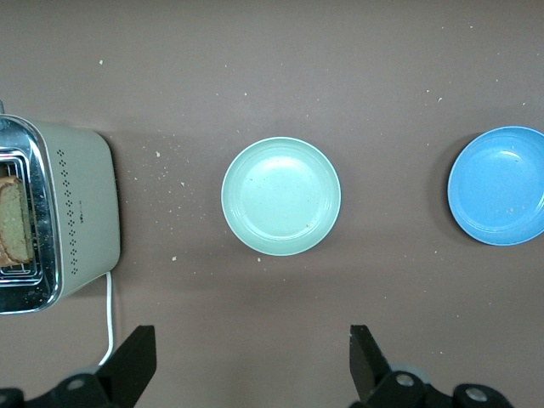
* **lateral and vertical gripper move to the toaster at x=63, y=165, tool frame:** left by 26.5 cm, up by 9.4 cm
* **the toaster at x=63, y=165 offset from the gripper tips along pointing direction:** 27.0 cm
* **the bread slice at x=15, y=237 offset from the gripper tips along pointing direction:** 22.2 cm
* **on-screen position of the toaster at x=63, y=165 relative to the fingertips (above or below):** above
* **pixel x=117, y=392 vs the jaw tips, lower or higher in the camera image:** lower
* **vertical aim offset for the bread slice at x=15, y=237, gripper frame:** up by 0.8 cm
